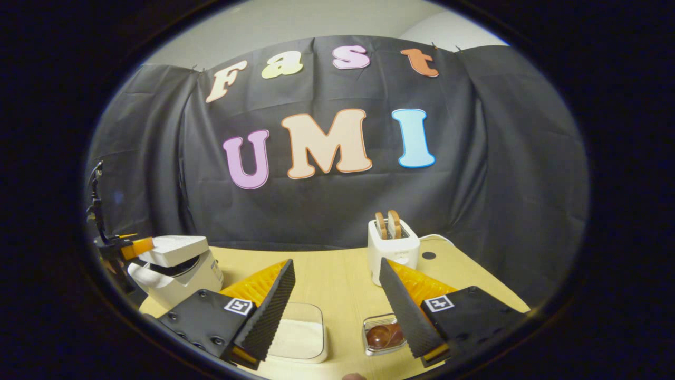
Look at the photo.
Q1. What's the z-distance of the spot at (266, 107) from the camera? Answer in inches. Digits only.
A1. 26.5

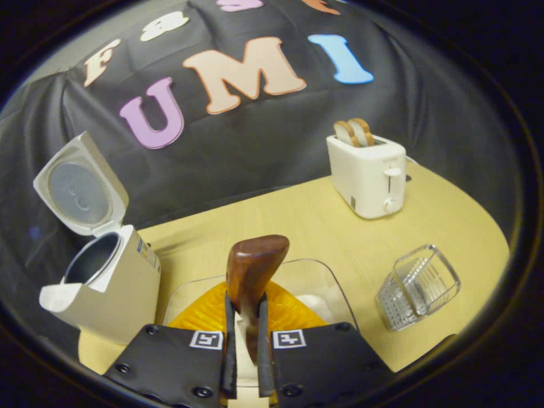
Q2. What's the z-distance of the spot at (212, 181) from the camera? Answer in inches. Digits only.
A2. 27.1

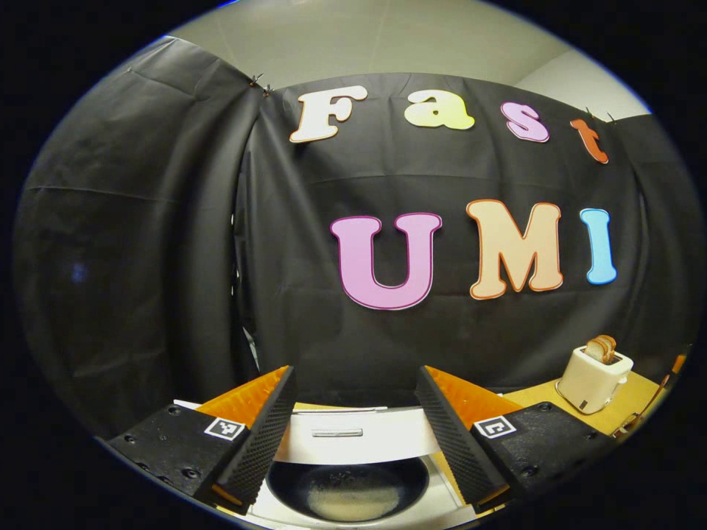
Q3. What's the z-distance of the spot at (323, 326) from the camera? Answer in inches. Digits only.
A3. 24.5

